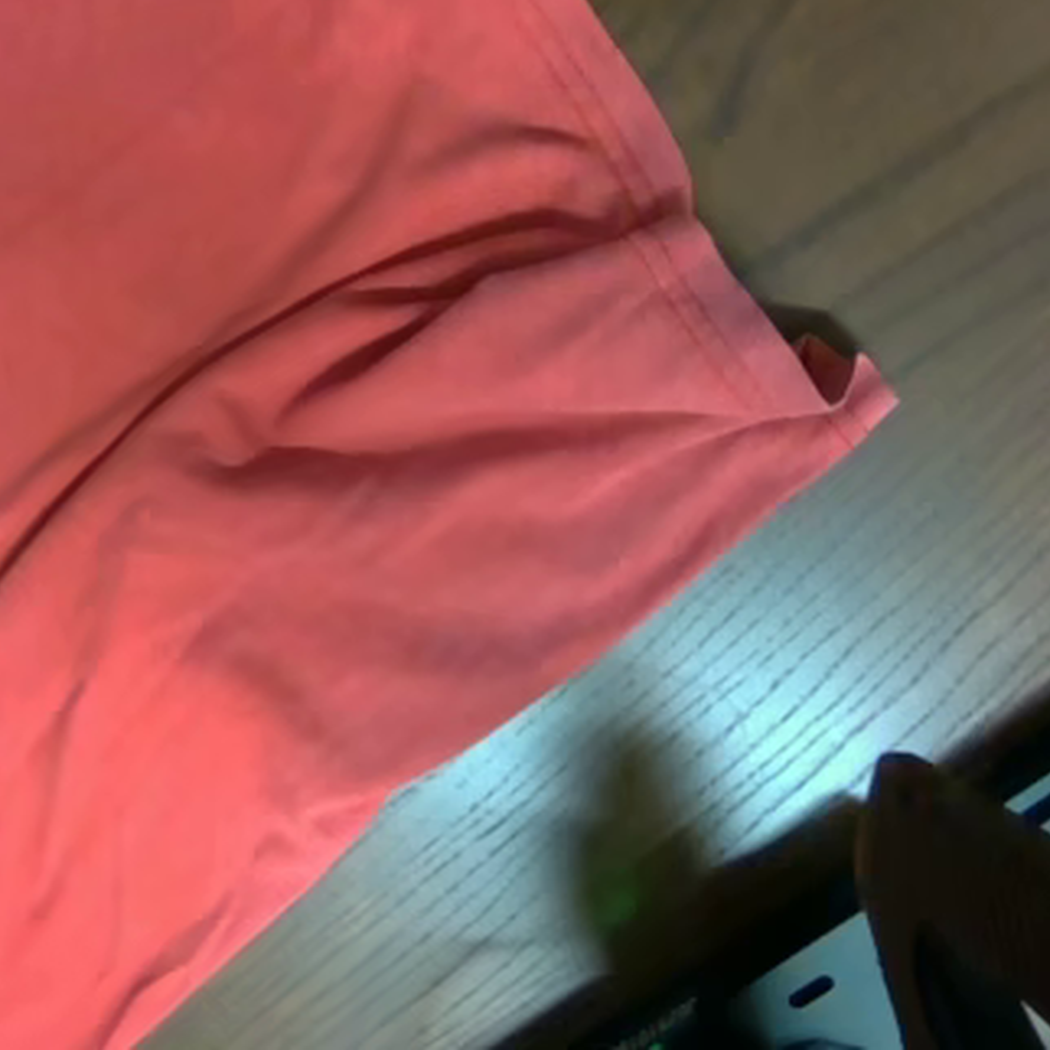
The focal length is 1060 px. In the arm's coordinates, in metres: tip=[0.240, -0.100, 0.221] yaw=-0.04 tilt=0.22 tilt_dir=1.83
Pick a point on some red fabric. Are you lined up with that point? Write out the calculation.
Red fabric: at (89, 379)
Spot straight below the gripper: (456, 411)
Gap right in the picture ≈ -0.114 m
Gap up in the picture ≈ 0.008 m
Picture right, in the arm's axes = (cos(yaw), sin(yaw)) = (cos(-0.04), sin(-0.04)) = (0.999, -0.040)
Picture up, in the arm's axes = (-sin(yaw), cos(yaw)) = (0.040, 0.999)
Move = gap right × picture right + gap up × picture up = -0.114 × (0.999, -0.040) + 0.008 × (0.040, 0.999) = (-0.114, 0.013) m
New position = tip + move = (0.240, -0.100) + (-0.114, 0.013) = (0.126, -0.087) m
Length of the move = √((-0.114)² + 0.013²) = 0.115 m
Lined up (within 0.02 m)? 0.115 ≥ 0.02, so no
